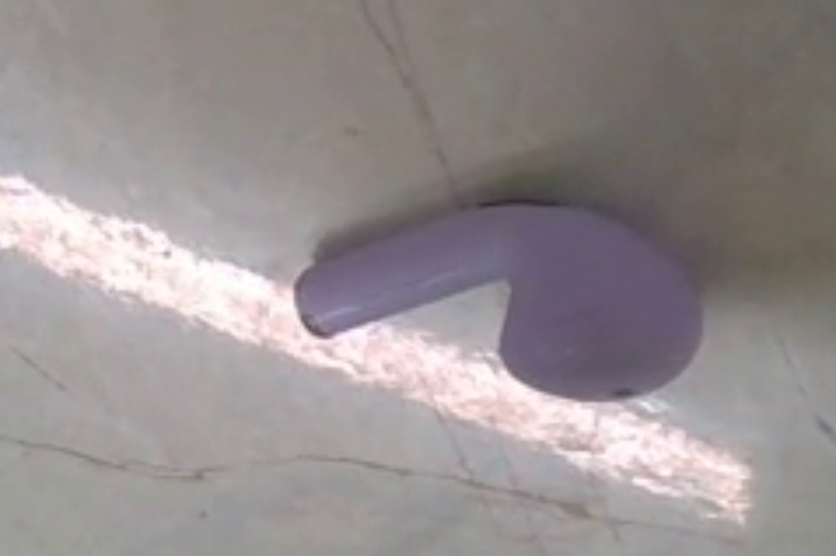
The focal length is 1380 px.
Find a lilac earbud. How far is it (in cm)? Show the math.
Position in the image: (599, 326)
Opposite edges: (359, 248), (697, 335)
Apparent size = √((697 - 359)² + (335 - 248)²) = 349 px
Actual size ≈ 2.9 cm
Depth = focal length · actual size / apparent size = 1380 · 2.9 / 349 = 11.5 cm
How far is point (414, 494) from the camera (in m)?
0.128
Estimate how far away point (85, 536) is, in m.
0.141
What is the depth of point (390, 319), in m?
0.120
